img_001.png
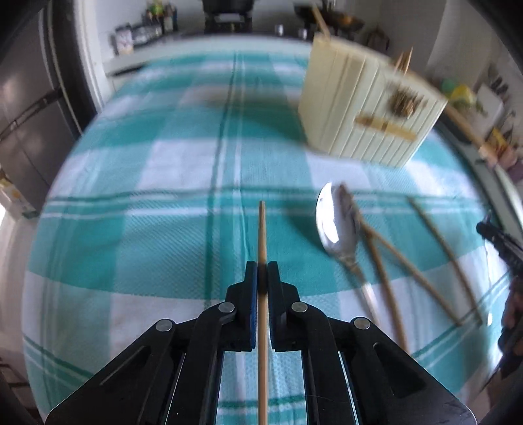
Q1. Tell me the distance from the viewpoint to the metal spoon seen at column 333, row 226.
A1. The metal spoon seen at column 333, row 226 sits about 0.153 m away.

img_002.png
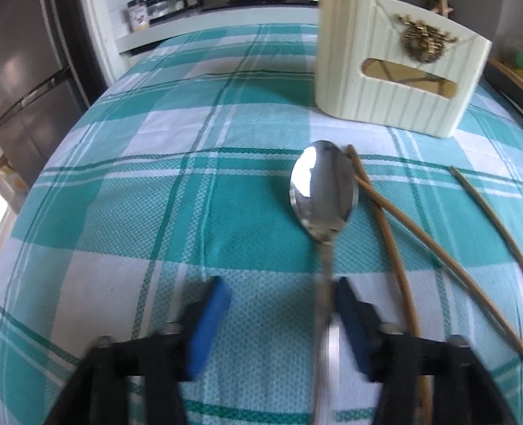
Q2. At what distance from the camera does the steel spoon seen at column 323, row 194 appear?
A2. I'd estimate 0.139 m.

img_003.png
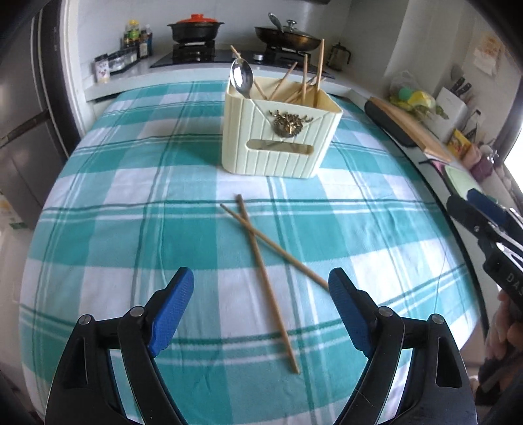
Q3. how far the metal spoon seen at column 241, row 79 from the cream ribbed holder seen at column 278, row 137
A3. Estimated: 0.124 m.

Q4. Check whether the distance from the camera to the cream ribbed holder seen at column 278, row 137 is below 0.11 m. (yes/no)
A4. no

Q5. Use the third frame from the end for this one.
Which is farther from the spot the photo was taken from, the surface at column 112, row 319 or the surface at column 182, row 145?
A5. Farther: the surface at column 182, row 145

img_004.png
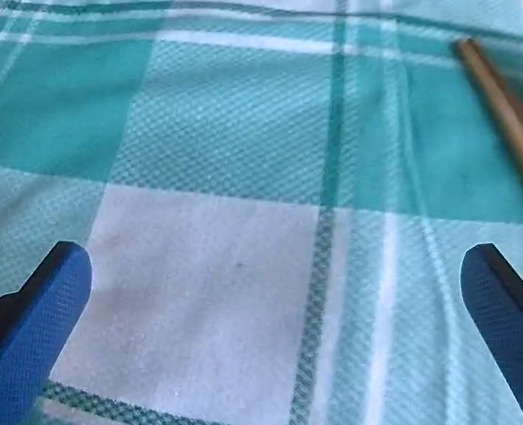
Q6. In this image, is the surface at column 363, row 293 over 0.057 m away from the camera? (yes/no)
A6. yes

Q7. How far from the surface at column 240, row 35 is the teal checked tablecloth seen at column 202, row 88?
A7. About 0.033 m, straight-line.

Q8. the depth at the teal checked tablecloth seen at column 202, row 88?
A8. Roughly 0.174 m.

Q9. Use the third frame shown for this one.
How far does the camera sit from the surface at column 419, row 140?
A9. 0.399 m, roughly.

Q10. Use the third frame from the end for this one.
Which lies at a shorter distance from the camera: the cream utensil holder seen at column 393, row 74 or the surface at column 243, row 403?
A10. The surface at column 243, row 403 is nearer.

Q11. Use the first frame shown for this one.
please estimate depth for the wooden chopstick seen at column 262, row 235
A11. It's 0.138 m away.

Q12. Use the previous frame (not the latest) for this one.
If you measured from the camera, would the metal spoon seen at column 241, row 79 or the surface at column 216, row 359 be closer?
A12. That would be the surface at column 216, row 359.

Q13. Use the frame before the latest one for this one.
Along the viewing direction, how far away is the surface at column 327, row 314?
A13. Roughly 0.197 m from the viewpoint.

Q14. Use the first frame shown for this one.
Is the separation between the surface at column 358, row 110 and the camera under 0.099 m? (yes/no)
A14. no

